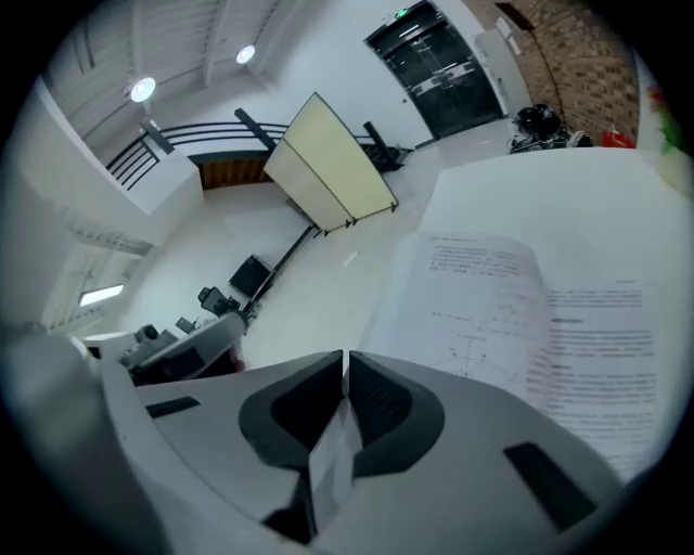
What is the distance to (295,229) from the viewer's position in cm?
443.8

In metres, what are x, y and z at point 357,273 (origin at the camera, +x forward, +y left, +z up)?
(1.812, -0.121, 0.001)

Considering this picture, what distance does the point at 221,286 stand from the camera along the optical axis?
3.222 metres

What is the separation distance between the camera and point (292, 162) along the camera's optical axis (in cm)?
228.4

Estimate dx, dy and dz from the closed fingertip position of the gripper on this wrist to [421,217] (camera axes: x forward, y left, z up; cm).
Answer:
(164.1, -87.5, 70.9)

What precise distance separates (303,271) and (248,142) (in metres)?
3.187

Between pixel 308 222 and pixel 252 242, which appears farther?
pixel 308 222

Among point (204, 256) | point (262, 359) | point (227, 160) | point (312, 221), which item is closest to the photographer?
point (262, 359)

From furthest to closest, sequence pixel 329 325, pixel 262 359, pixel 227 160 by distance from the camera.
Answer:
1. pixel 227 160
2. pixel 262 359
3. pixel 329 325

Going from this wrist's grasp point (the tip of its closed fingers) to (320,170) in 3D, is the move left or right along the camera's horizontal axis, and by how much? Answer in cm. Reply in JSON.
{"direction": "left", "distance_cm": 39.0}

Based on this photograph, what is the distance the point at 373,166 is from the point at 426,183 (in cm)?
93.7

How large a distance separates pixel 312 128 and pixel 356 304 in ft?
7.371

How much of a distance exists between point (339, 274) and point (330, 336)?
81.8cm

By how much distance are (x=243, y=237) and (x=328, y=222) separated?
2168 millimetres

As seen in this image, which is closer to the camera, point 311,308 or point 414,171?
point 311,308

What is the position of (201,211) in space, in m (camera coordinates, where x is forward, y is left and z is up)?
(2.908, 3.354, 1.431)

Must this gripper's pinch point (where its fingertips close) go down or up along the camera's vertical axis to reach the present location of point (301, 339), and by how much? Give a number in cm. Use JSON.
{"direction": "down", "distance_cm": 66.0}

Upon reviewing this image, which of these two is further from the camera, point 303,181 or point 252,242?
point 252,242

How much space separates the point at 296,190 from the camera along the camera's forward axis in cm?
280.5

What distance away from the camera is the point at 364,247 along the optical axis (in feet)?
6.824

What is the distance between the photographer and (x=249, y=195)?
3.644 meters

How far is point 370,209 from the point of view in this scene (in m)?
2.508

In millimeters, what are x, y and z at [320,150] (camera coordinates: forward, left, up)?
(1938, 360, 1716)

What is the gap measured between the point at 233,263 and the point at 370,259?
3.339 metres

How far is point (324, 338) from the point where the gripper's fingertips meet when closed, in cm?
148.3

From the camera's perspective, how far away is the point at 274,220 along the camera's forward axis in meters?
4.071

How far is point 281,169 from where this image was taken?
249.8 centimetres
